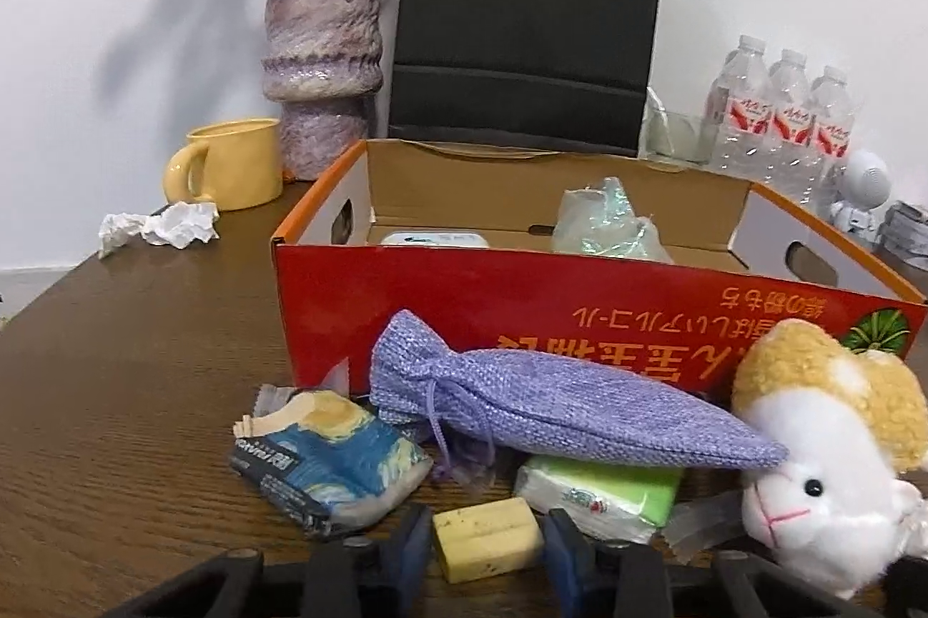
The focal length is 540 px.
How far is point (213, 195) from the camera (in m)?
0.428
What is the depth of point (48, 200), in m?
0.621
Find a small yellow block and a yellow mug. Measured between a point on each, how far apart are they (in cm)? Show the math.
Small yellow block: at (482, 541), depth ≈ 15.5 cm
Yellow mug: at (227, 163), depth ≈ 41.4 cm
Gap in the image plane ≈ 34.4 cm
Depth gap = 41.4 − 15.5 = 25.9 cm
Total distance = √(gap in the image plane² + depth gap²) = √(34.4² + 25.9²) = 43.1 cm
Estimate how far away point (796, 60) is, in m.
0.479
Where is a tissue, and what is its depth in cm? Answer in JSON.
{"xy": [179, 225], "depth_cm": 37.2}
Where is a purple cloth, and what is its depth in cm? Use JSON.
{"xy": [521, 399], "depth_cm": 16.1}
